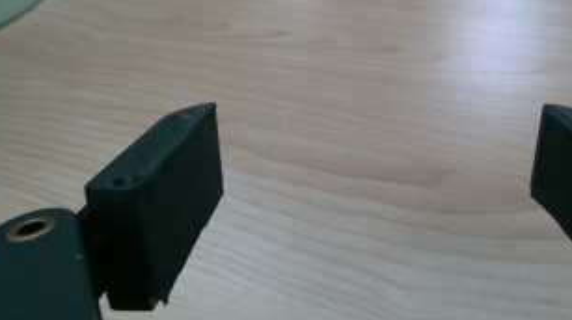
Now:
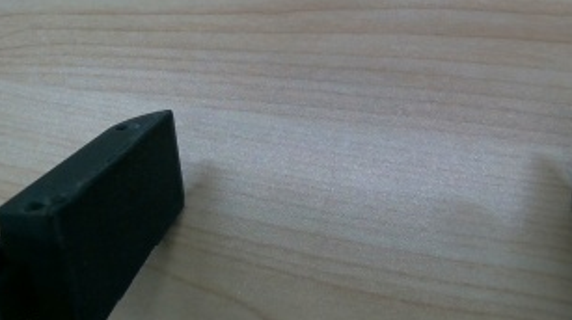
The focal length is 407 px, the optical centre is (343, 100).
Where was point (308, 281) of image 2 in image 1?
out of view
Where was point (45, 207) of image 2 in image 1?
on the gripper
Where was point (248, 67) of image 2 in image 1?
out of view
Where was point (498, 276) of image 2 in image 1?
out of view
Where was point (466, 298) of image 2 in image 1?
out of view
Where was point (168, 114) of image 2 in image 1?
on the gripper
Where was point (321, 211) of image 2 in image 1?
out of view
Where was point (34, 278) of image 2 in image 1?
on the gripper
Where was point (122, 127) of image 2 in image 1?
on the gripper
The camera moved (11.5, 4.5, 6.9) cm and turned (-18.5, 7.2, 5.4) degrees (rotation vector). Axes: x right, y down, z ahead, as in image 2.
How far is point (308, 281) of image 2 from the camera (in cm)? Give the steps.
Match in image 1: out of view, so can't triangulate
Estimated depth ≈ 9.0 cm
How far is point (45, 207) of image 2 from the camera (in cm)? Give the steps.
Match in image 1: it moves with the camera, so can't triangulate
Estimated depth ≈ 5.2 cm
